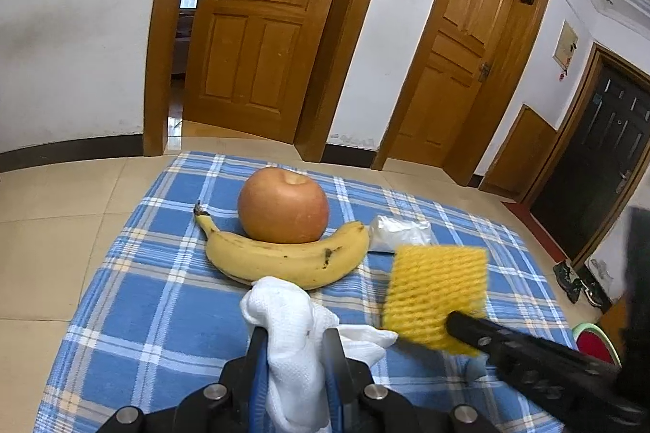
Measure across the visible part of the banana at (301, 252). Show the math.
Actual span ≈ 12.1 cm
Opposite edges: (207, 241), (361, 259)
Apparent span = sqrt((361 - 207)^2 + (259 - 241)^2) = 155 px
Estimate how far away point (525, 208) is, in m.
2.307
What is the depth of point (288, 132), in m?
1.676
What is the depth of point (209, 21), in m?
1.240
